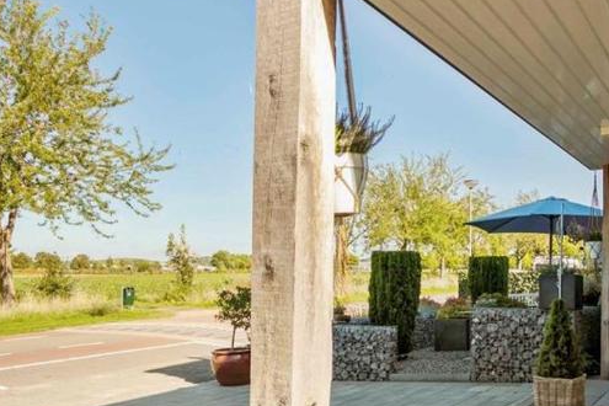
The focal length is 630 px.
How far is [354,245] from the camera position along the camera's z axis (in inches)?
674

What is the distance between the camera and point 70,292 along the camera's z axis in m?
20.5

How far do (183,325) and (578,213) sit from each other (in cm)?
1137

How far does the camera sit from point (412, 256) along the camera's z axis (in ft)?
29.6

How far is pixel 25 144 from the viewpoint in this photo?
757 inches

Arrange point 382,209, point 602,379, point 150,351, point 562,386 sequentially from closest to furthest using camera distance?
point 562,386 < point 602,379 < point 150,351 < point 382,209

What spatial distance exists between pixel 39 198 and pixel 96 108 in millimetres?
3163

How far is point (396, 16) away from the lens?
345cm

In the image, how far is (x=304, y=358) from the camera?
1.81 m

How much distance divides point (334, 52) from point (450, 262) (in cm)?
1787

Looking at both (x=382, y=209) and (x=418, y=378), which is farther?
(x=382, y=209)

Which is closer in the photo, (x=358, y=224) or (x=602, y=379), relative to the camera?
(x=602, y=379)

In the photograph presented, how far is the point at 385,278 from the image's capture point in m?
8.86

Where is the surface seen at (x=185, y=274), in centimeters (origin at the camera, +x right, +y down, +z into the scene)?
(-442, 280, 2428)

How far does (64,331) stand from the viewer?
15503 mm

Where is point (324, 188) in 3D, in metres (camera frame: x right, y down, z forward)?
(0.06, -0.04, 1.90)

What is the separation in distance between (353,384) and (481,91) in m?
4.01

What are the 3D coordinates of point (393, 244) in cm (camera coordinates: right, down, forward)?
(295, 138, 2050)

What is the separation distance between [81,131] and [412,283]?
1424 cm

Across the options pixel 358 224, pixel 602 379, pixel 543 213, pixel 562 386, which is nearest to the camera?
pixel 562 386

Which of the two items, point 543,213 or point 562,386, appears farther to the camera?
point 543,213

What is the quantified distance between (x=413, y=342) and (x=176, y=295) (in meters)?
16.3

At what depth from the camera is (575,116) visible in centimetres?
531
